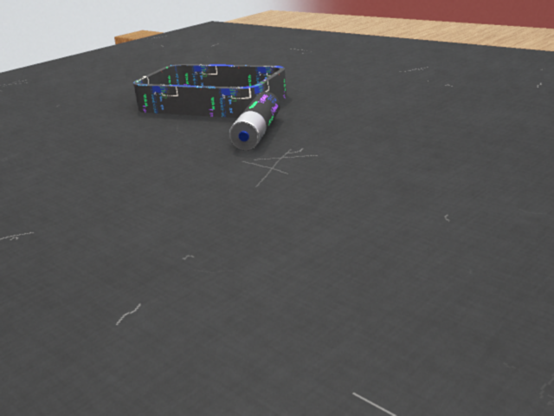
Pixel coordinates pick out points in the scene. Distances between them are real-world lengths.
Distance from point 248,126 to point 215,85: 164 mm
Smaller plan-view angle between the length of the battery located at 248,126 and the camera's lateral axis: 78 degrees
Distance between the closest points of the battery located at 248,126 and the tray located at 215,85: 4 mm
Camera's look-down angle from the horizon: 25 degrees
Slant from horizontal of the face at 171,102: 90 degrees
